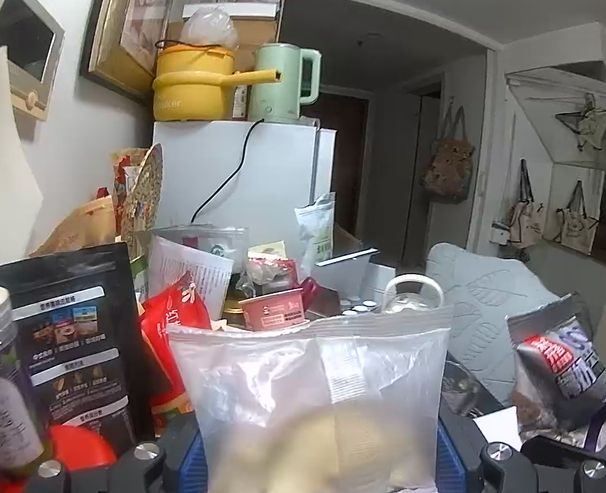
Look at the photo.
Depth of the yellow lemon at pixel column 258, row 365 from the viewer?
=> This photo doesn't show any yellow lemon.
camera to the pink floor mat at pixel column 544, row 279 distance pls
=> No pink floor mat in view, so I can't say.
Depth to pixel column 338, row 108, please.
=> 372.1 centimeters, roughly.
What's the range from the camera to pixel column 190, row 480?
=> Somewhere near 6.6 centimeters.
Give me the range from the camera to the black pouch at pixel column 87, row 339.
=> 24.5 centimeters or so.
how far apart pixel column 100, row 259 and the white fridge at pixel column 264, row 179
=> Around 72.1 centimeters.
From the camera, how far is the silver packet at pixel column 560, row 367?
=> 9.9 centimeters, roughly.
